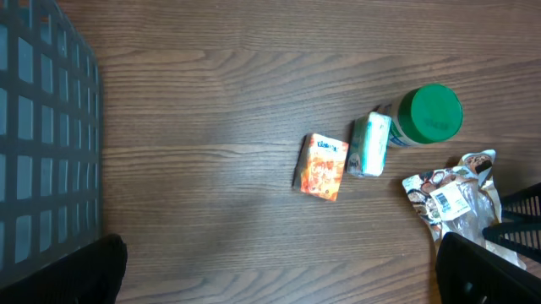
I need the width of the orange box. 0.055 m.
Compute the norm of the vector from the orange box near column 322, row 160 to the packet near column 453, row 198. 0.176 m.
Quick one: the round green lid or the packet near column 453, row 198, which is farther out from the camera? The packet.
